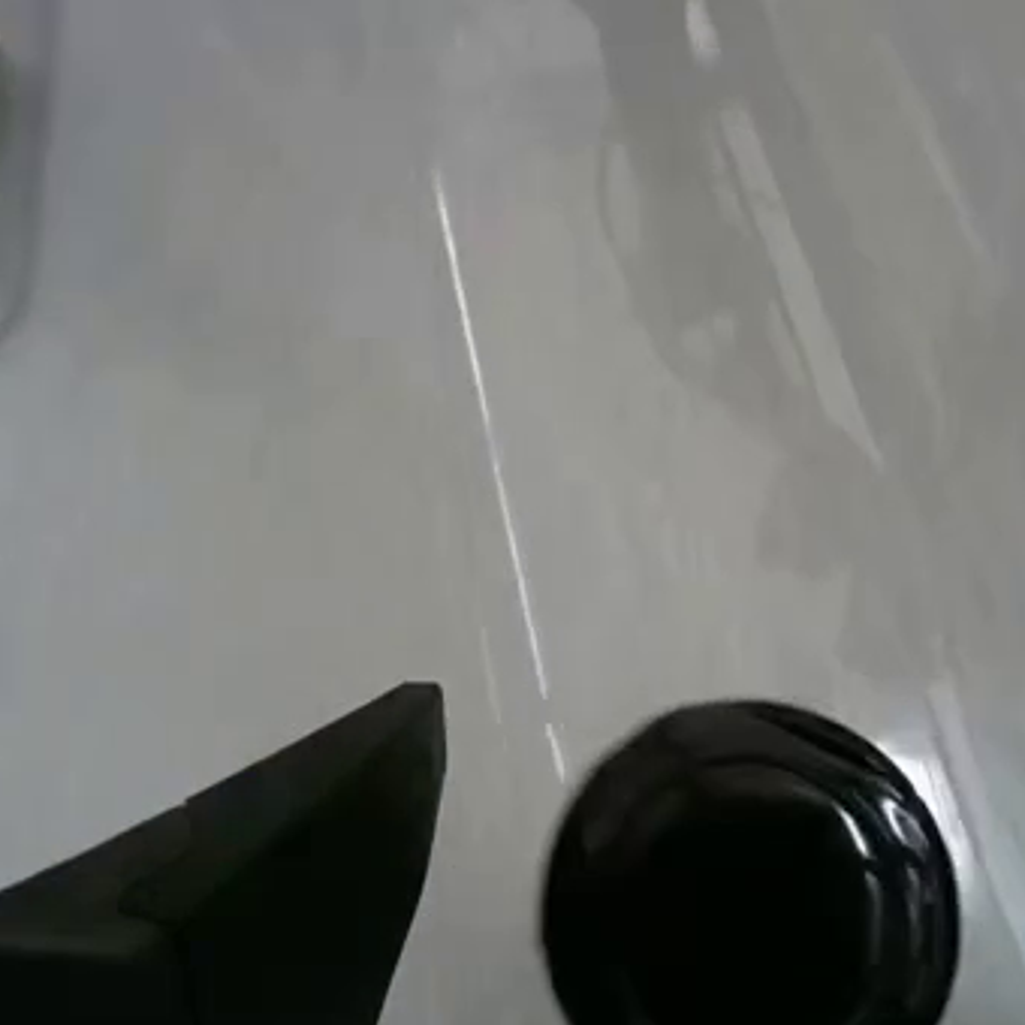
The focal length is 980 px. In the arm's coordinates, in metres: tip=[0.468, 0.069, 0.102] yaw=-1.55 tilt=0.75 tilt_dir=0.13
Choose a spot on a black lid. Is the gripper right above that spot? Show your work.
Black lid: pixel (752, 887)
Where the gripper would land: (746, 721)
Error right in the image ≈ 0.001 m
Error up in the image ≈ -0.018 m
Image right, in the arm's axes = (cos(yaw), sin(yaw)) = (cos(-1.55), sin(-1.55)) = (0.021, -1.000)
Image up, in the arm's axes = (-sin(yaw), cos(yaw)) = (1.000, 0.021)
Move = error right × image right + error up × image up = 0.001 × (0.021, -1.000) + (-0.018) × (1.000, 0.021) = (-0.018, -0.001) m
New position = tip + move = (0.468, 0.069) + (-0.018, -0.001) = (0.450, 0.068) m
Length of the move = √((-0.018)² + (-0.001)²) = 0.018 m
Lined up (within 0.02 m)? 0.018 < 0.02, so yes
